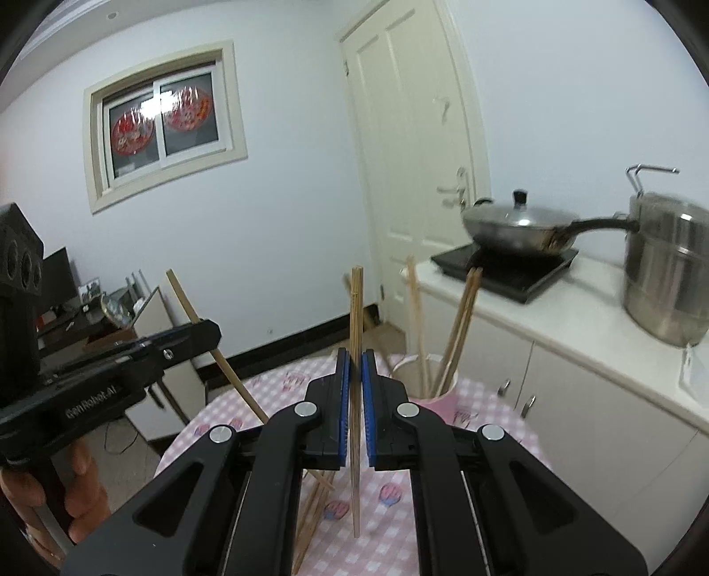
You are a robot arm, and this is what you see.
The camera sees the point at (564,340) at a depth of 334 millimeters.
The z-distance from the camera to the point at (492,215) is 558 millimeters.
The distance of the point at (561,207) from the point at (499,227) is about 376 millimeters.
